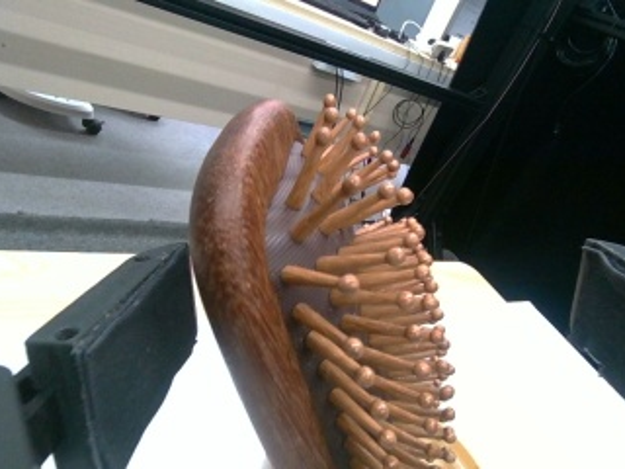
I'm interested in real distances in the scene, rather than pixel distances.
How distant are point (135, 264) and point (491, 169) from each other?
4.659 ft

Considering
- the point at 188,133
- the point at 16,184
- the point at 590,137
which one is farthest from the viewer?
the point at 188,133

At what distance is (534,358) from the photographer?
0.418 metres

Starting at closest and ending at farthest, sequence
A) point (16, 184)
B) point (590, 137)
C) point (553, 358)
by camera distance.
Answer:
point (553, 358), point (590, 137), point (16, 184)

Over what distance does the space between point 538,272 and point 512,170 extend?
34.2cm

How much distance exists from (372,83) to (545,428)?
126.4cm

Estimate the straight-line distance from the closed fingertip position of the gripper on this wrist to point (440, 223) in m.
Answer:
1.381

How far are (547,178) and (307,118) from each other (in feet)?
2.645

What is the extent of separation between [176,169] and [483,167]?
1.149m

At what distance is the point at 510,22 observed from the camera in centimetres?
114.8

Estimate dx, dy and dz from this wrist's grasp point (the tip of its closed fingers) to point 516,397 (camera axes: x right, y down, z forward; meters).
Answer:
(0.162, 0.136, 0.248)

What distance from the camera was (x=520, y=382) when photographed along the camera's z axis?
0.380 metres

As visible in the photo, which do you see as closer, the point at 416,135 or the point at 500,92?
the point at 500,92

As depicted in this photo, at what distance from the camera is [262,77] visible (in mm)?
1300

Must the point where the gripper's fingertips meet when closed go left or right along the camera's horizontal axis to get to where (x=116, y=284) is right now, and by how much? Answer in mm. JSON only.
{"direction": "left", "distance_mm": 52}

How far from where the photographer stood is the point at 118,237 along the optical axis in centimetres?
129.1

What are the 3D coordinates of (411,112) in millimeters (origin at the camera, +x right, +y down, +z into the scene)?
(369, -456, 1562)

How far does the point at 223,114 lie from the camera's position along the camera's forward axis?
4.424ft

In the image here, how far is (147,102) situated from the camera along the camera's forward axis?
4.115 ft

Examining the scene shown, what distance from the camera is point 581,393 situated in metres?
0.397

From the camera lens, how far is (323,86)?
4.529 ft

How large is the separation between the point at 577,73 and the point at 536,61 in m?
0.136

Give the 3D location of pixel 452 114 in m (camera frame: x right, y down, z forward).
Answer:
(0.426, -0.367, 1.266)

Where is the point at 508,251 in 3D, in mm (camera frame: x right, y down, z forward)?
(672, 57, 1408)

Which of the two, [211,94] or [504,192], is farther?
[504,192]

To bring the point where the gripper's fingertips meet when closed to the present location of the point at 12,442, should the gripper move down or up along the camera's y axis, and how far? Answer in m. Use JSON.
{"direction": "down", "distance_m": 0.016}

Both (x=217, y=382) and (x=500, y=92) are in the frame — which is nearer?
(x=217, y=382)
